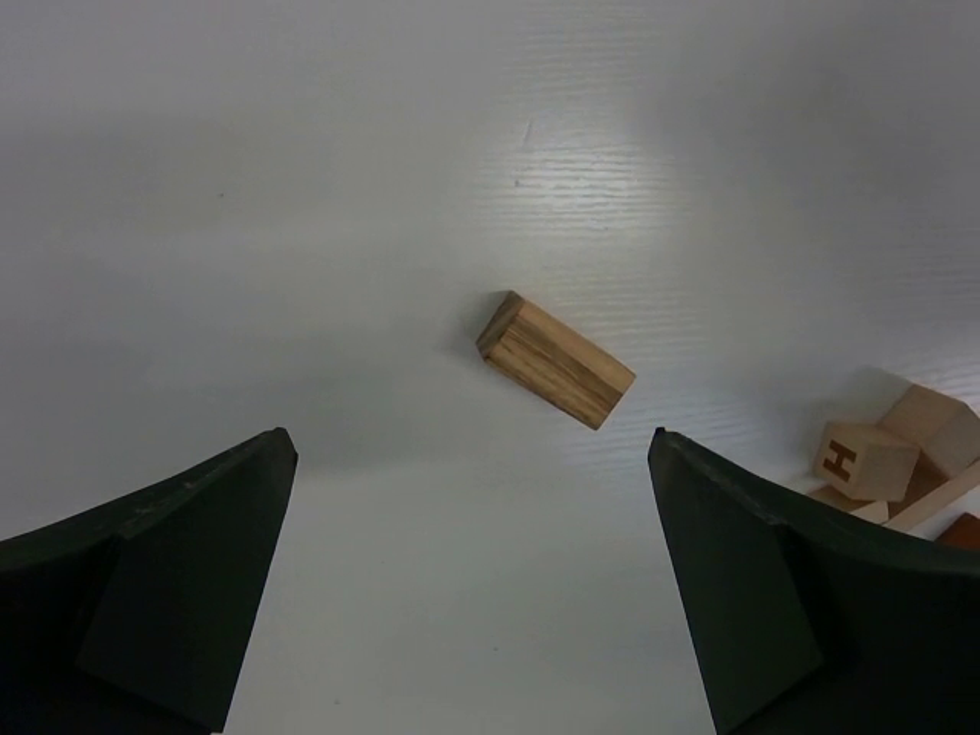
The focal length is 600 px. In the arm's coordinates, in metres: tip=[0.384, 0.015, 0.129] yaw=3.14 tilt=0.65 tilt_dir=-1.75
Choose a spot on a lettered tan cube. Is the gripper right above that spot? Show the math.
Lettered tan cube: at (868, 458)
Spot straight below the gripper: (442, 348)
Offset right in the picture ≈ 0.199 m
Offset up in the picture ≈ -0.056 m
Picture right, in the arm's axes = (cos(yaw), sin(yaw)) = (cos(3.14), sin(3.14)) = (-1.000, 0.002)
Picture up, in the arm's axes = (-sin(yaw), cos(yaw)) = (-0.002, -1.000)
Move = offset right × picture right + offset up × picture up = 0.199 × (-1.000, 0.002) + (-0.056) × (-0.002, -1.000) = (-0.199, 0.056) m
Goal = tip + move = (0.384, 0.015) + (-0.199, 0.056) = (0.185, 0.071) m
Distance to move = √((-0.199)² + 0.056²) = 0.207 m
Lined up (within 0.02 m)? 0.207 ≥ 0.02, so no
